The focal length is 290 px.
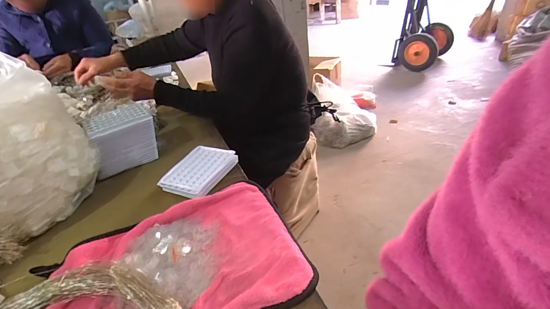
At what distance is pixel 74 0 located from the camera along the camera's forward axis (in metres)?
1.311

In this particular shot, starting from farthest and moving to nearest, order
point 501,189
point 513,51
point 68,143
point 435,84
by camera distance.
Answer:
point 435,84 > point 513,51 > point 68,143 > point 501,189

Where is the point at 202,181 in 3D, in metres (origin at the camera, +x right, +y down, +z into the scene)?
(-0.132, 0.050, 0.526)

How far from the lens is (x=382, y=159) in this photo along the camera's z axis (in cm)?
165.7

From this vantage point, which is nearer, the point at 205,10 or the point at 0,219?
the point at 0,219

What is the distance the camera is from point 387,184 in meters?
1.497

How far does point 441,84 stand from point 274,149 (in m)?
1.946

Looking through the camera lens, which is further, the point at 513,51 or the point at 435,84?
the point at 435,84

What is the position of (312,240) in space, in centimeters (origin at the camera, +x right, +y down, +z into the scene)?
(16.5, 38.4, 128.9)

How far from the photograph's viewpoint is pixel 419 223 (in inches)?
10.71

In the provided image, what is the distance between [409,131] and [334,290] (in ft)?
3.906

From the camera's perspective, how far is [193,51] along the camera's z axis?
1.043 meters

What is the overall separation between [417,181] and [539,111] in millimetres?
1445

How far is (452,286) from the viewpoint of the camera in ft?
0.750

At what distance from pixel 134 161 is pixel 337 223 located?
961 millimetres

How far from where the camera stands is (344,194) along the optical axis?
4.824ft

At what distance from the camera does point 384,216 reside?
1.307 meters

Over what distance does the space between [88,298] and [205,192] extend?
0.218 metres

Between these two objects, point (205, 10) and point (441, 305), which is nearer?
point (441, 305)

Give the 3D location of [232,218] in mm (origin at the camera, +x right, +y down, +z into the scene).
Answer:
(-70, 104, 472)

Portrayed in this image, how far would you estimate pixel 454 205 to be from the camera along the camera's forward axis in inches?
8.79

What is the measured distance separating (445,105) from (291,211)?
1523mm

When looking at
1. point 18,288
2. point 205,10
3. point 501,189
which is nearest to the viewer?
point 501,189
